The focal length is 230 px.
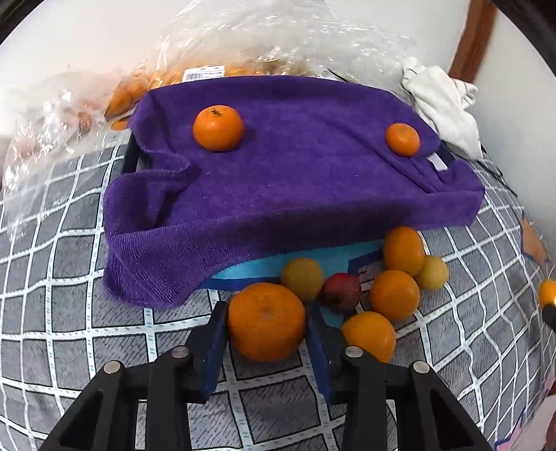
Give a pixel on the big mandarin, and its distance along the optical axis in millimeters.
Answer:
[266, 321], 95 millimeters

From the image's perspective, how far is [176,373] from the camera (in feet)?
0.193

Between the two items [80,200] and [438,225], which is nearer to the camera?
[80,200]

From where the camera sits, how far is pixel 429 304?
0.136 meters

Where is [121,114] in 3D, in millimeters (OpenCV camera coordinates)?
(-211, -162, 243)

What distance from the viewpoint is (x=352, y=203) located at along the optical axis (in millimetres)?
132

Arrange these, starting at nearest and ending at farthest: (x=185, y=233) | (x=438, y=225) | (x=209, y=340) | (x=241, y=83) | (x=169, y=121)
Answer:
(x=209, y=340) < (x=185, y=233) < (x=438, y=225) < (x=169, y=121) < (x=241, y=83)

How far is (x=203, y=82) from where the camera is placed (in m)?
0.216

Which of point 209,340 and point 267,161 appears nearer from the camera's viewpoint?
point 209,340

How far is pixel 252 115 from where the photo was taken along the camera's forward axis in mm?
232

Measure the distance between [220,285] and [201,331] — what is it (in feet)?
0.148

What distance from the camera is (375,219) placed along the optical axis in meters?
0.141

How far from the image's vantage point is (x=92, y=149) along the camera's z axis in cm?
18.1

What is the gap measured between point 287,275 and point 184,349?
0.067 meters

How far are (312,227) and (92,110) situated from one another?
271 mm

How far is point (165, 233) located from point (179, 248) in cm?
1.0

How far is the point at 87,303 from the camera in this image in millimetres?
104

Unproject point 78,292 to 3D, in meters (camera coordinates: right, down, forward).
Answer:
(-0.131, 0.041, 0.106)
